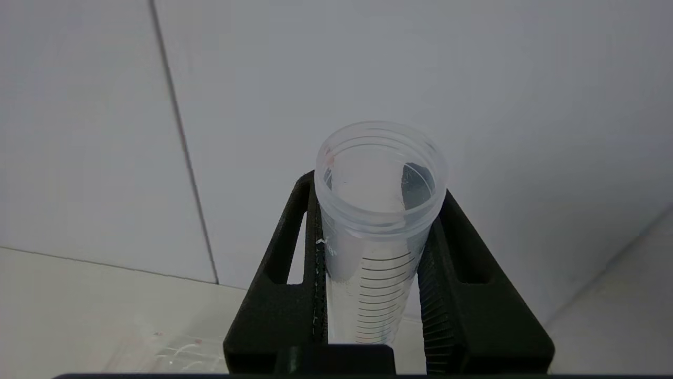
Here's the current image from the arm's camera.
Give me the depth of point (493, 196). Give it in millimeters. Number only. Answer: 285
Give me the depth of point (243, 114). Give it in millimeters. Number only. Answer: 259
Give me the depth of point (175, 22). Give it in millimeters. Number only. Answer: 219
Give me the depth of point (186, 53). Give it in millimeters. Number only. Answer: 232
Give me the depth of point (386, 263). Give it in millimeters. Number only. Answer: 136
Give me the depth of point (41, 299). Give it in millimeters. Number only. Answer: 394
